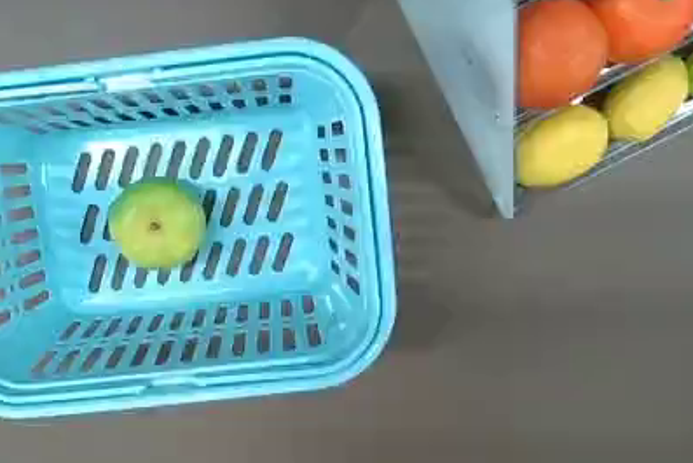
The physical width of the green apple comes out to eight centimetres.
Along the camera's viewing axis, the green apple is fifty-six centimetres out.
